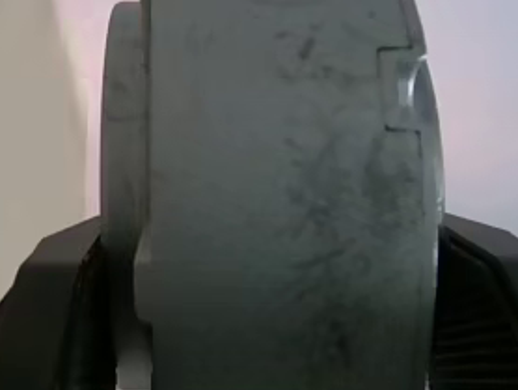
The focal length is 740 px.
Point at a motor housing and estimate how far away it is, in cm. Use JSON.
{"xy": [276, 206], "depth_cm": 7.7}
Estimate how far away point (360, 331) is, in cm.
7.8
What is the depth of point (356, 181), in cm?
7.7
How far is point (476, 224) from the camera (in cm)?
8.8
